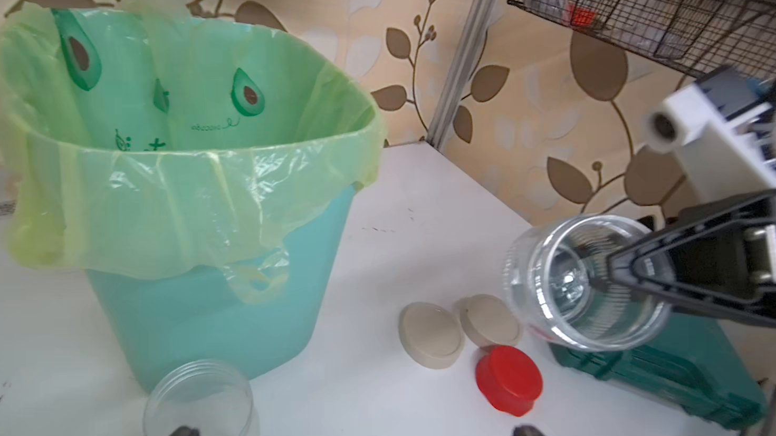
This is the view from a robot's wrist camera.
How far should the jaws open to grab the beige lid at (430, 329) in metres? Round it.
In reality, the beige lid at (430, 329) is 0.08 metres wide.

Which is closer to the camera if you compare the beige lid at (430, 329) and the mint-green bin at (176, 320)?
Looking at the beige lid at (430, 329) and the mint-green bin at (176, 320), what sits nearer the lens is the mint-green bin.

